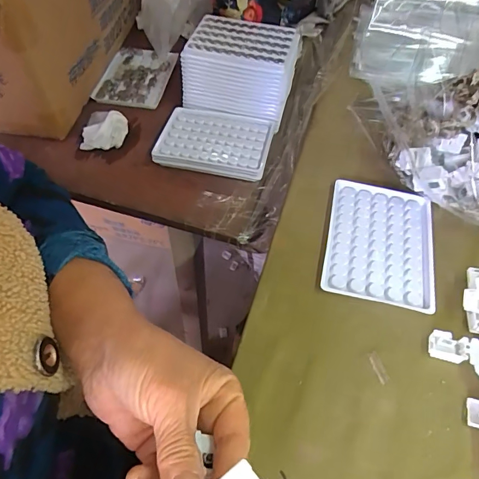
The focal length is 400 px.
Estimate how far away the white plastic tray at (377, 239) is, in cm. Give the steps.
Edge pixels: (377, 186), (377, 302)
Actual span ≈ 10.6 cm
Span in the image = 302 − 186 = 116 px
Distance = focal length × actual span ÷ span in the image = 400 × 10.6 ÷ 116 = 36.6 cm
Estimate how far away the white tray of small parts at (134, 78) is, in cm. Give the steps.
Edge pixels: (90, 97), (178, 54)
Actual span ≈ 13.8 cm
Span in the image = √((178 − 90)² + (97 − 54)²) = 98 px
Distance = focal length × actual span ÷ span in the image = 400 × 13.8 ÷ 98 = 56.3 cm
